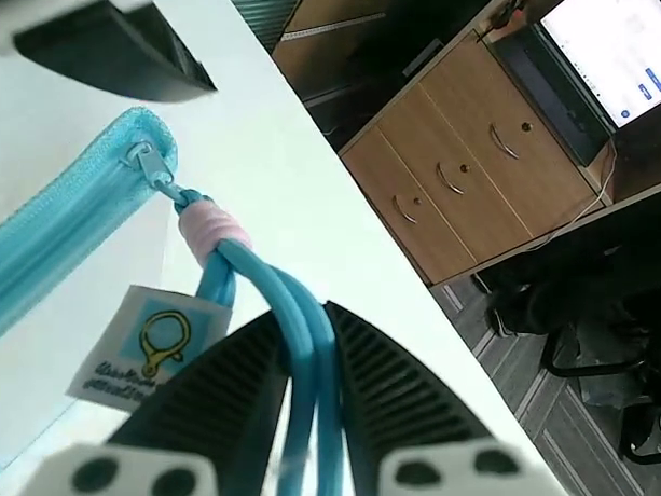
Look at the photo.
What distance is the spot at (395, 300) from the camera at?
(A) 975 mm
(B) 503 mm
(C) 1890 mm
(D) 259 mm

B

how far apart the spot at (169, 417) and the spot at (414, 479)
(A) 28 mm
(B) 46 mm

B

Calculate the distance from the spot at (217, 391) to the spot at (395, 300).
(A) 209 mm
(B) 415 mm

B

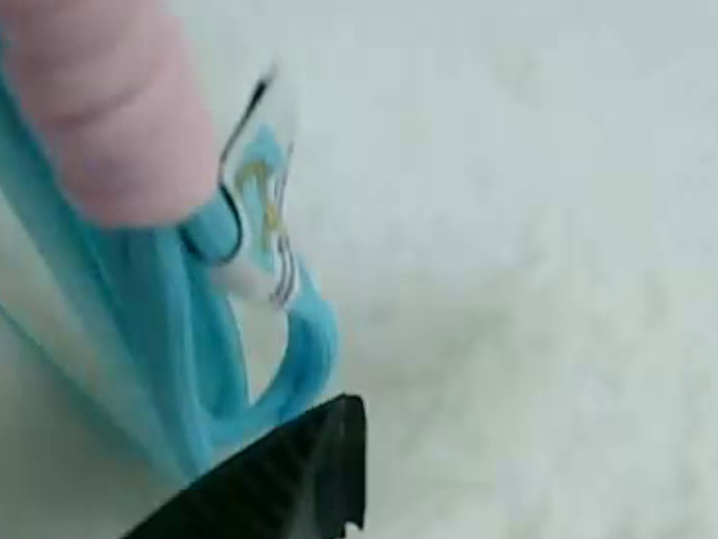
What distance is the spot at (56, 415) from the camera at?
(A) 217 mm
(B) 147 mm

A

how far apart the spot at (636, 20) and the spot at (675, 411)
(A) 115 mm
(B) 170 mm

A

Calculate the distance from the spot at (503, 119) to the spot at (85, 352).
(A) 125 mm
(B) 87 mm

A

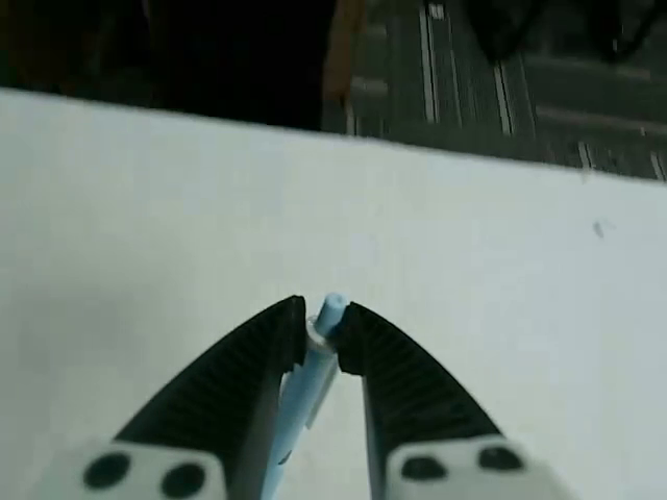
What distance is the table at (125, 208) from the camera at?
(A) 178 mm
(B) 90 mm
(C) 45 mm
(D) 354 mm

D

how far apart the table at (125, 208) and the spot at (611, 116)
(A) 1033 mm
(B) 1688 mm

B

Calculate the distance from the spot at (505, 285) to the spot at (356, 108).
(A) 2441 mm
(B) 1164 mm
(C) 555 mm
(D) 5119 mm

B

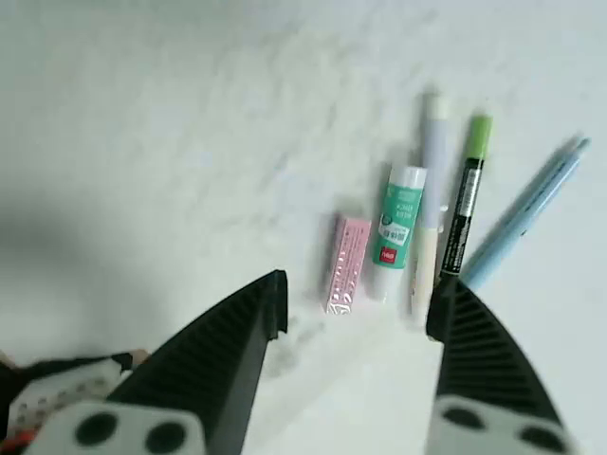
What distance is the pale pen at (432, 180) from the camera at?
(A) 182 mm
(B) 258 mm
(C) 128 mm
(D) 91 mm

B

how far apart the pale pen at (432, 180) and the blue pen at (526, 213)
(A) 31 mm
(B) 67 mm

B

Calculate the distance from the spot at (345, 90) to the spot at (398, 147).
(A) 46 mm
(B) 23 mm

A

